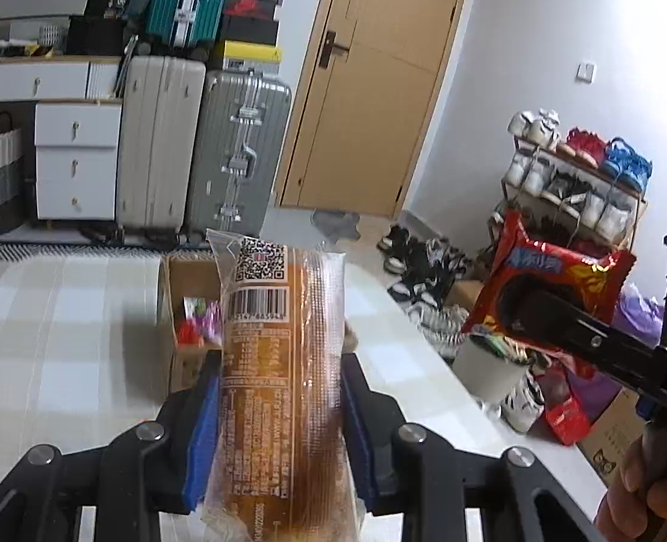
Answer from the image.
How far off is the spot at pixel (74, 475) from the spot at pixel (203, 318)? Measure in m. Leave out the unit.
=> 0.4
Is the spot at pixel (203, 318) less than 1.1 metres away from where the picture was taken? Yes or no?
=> Yes
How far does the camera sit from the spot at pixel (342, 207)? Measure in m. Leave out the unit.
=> 2.8
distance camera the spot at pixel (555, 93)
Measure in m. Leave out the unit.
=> 1.9
